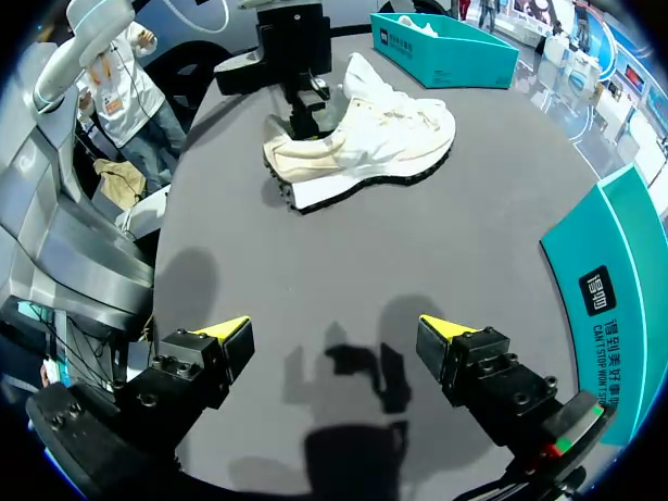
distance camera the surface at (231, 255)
From where the picture was taken, the surface at (231, 255) is about 12.0in away.
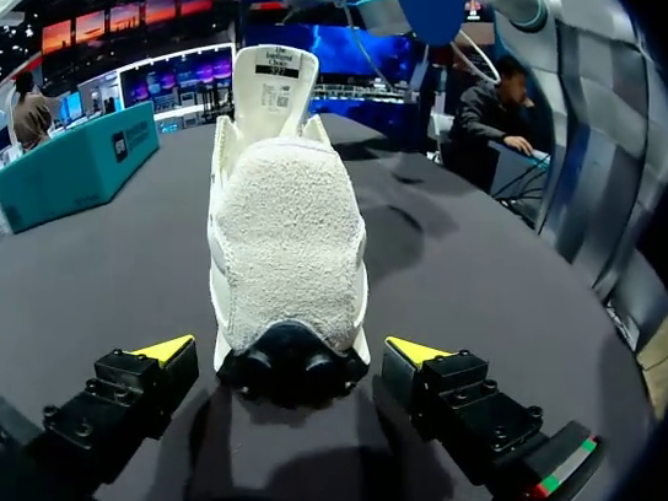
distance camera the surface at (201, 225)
From where the picture was taken, the surface at (201, 225) is about 10.1in away.
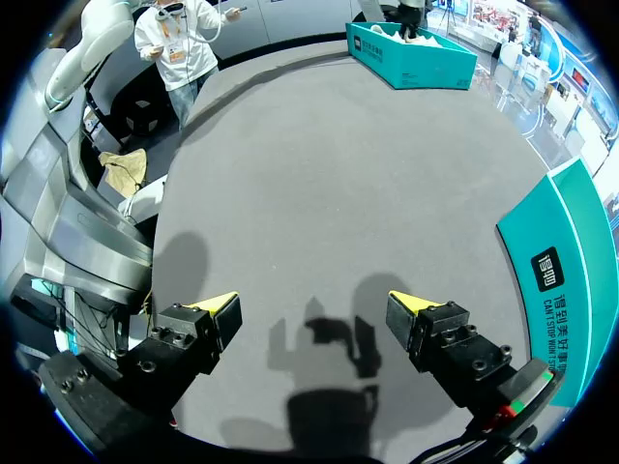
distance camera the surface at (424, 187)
From where the picture was taken, the surface at (424, 187) is about 11.4in away.
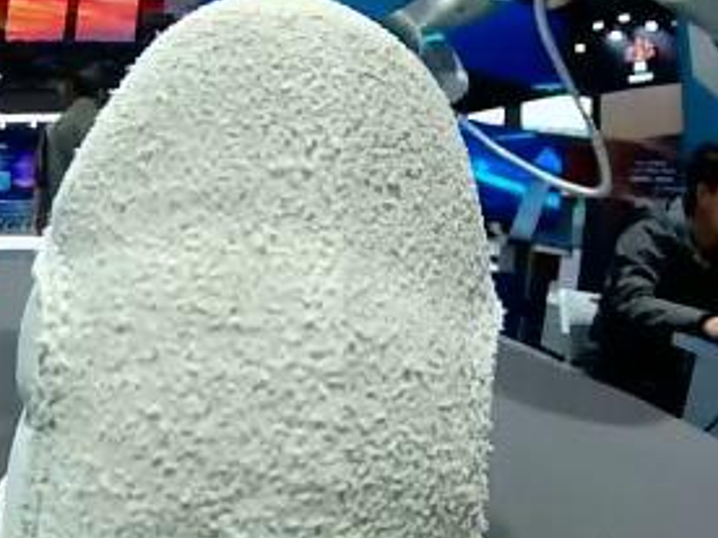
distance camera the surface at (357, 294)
From where the picture was taken, the surface at (357, 294) is about 2.6in away.
